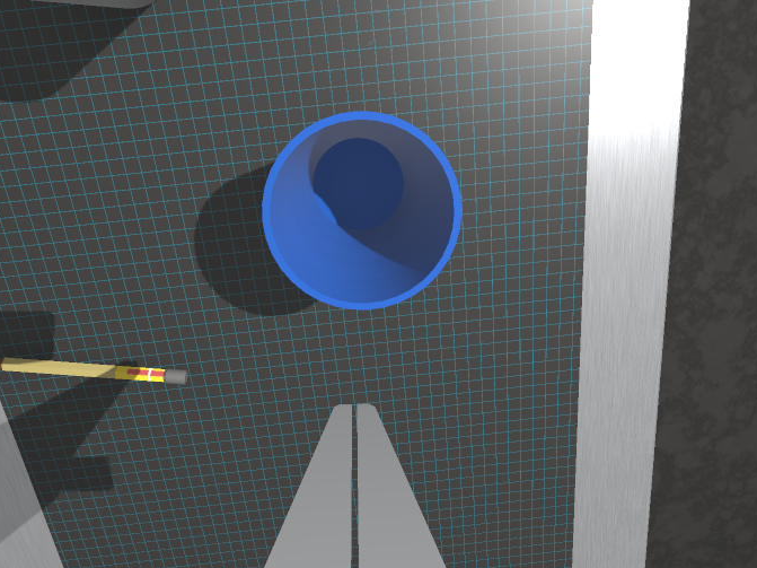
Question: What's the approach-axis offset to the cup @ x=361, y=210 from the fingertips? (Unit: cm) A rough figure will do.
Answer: 21 cm.

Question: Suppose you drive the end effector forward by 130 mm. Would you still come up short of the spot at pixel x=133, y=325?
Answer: Yes.

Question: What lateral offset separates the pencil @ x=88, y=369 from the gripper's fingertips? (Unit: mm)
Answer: Left 157 mm.

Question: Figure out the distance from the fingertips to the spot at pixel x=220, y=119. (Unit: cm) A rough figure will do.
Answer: 23 cm.

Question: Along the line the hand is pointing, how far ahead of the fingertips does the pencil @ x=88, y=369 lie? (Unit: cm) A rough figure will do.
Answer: 20 cm.

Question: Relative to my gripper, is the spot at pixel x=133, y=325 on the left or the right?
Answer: Left.

